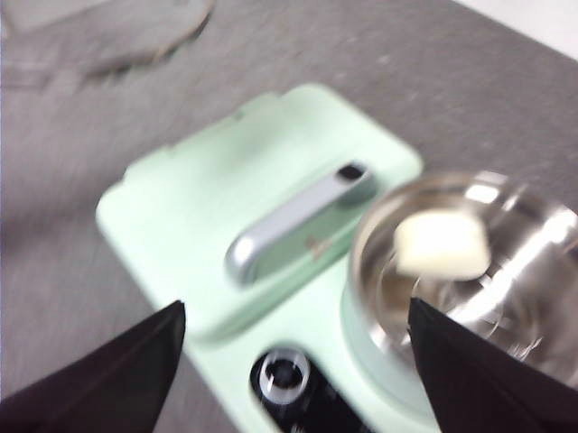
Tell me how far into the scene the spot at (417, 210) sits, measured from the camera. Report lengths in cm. 28.8 cm
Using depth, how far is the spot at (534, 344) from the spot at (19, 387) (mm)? 401 mm
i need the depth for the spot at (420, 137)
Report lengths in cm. 49.2 cm
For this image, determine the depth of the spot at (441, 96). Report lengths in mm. 532 mm
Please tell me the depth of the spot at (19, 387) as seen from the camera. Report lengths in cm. 34.2 cm
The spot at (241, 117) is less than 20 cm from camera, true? No
